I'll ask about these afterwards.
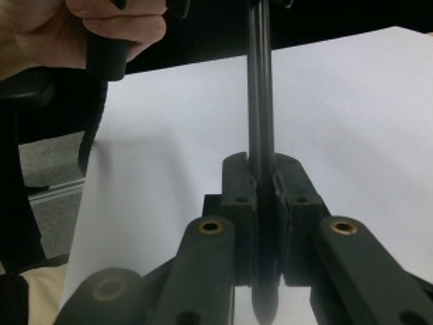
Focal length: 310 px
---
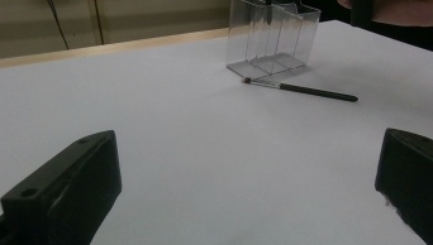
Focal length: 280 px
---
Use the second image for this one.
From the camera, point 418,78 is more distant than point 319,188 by 200 millimetres.
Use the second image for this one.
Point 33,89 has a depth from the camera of 325 millimetres.
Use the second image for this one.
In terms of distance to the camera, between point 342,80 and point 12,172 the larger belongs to point 342,80.
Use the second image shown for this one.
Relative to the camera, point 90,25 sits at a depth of 1385 millimetres.
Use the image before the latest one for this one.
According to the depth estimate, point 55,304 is 274 millimetres from the camera.
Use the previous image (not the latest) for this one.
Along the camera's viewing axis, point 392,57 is 407 millimetres out.
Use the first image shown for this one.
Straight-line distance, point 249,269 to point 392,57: 441 millimetres.
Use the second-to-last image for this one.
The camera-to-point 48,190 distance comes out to 1277 millimetres.
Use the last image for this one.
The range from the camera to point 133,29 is 1523 millimetres.
